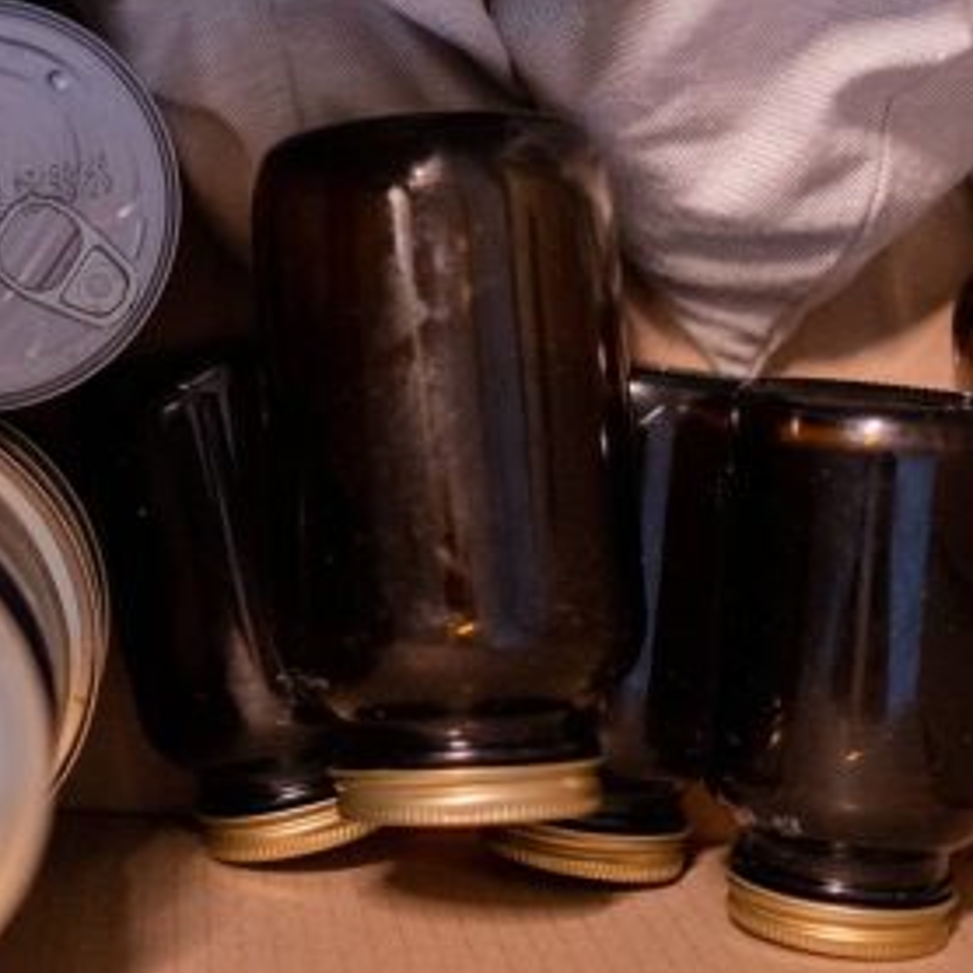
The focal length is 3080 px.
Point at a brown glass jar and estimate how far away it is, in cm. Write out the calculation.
Position in the image: (446, 456)
Endpoints: (425, 120), (474, 820)
Span in pixels = √((474 − 425)² + (820 − 120)²) = 702 px
True span ≈ 13.9 cm
Depth = focal length × true span / span in pixels = 3080 × 13.9 / 702 = 61.0 cm
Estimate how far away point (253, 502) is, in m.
0.658
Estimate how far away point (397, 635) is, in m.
0.607
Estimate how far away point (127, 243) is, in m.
0.647
